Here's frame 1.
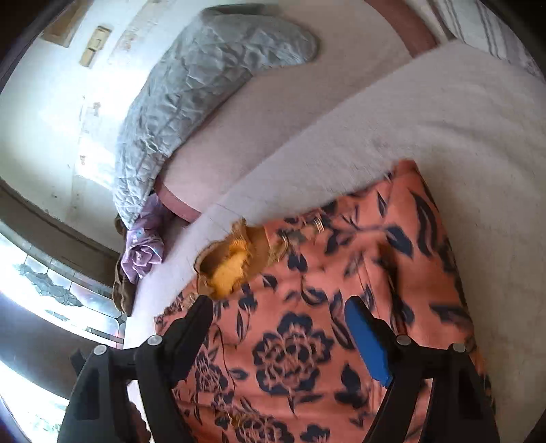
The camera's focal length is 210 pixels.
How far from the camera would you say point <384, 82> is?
Roughly 24.8 centimeters

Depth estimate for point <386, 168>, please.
Roughly 19.1 centimeters

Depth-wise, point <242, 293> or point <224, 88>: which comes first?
Point <242, 293>

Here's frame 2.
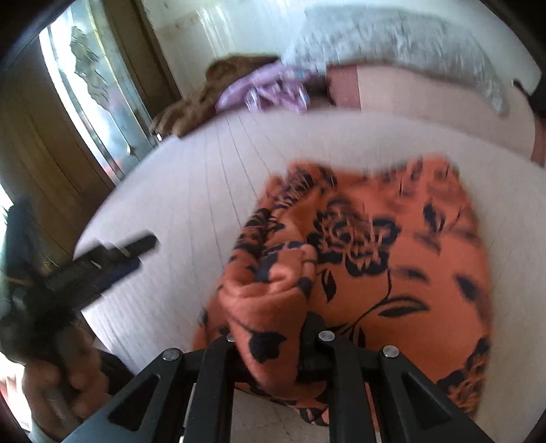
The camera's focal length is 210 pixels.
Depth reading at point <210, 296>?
Roughly 20.9 centimeters

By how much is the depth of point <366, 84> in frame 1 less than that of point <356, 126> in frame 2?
11.0 centimeters

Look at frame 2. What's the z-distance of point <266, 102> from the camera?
Roughly 47.9 centimeters

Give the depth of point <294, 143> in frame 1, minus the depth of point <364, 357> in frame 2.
28.1 centimeters

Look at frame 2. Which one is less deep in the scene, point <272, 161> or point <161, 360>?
Point <161, 360>

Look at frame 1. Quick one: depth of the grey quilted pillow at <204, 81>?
Roughly 25.4 centimeters

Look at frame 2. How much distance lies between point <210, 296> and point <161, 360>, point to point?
Roughly 15.4 centimeters

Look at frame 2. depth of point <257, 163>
Roughly 35.0 centimeters

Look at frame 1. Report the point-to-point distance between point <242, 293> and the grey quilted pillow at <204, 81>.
Roughly 32.4 centimeters

